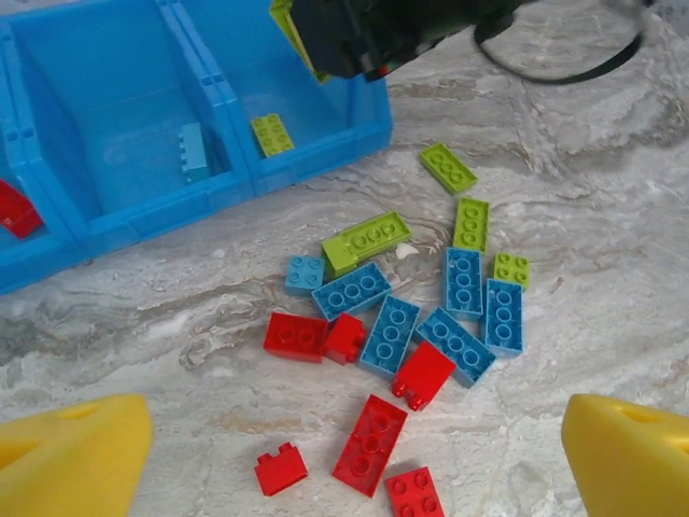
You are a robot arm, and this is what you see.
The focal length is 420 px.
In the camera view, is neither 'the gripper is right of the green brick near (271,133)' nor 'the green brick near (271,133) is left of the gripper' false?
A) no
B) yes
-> B)
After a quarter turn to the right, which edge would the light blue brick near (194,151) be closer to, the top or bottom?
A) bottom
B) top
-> B)
